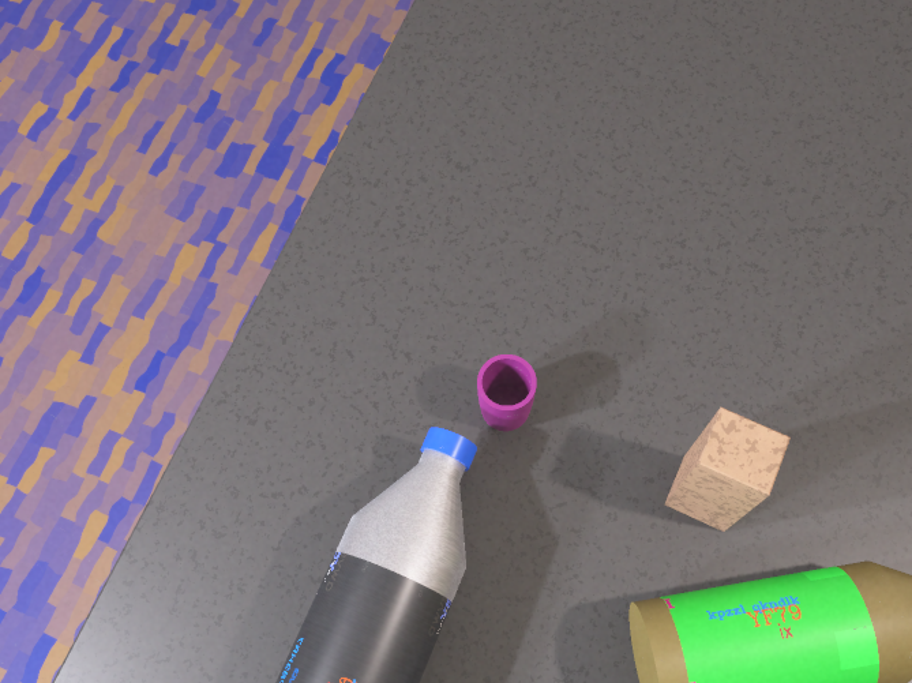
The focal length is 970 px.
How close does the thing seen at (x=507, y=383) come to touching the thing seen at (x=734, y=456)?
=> About 9.5 cm.
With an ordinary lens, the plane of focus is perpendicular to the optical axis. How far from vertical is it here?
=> About 69 degrees.
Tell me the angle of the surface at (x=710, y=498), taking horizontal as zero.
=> About 90 degrees.
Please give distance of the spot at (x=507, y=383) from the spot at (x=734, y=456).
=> About 16.1 cm.
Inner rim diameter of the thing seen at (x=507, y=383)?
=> About 2.9 cm.
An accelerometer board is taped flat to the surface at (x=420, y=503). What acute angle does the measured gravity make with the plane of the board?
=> About 62 degrees.
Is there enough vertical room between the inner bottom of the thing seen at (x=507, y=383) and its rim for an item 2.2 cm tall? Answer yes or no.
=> Yes.
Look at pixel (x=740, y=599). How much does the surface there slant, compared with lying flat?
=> About 45 degrees.
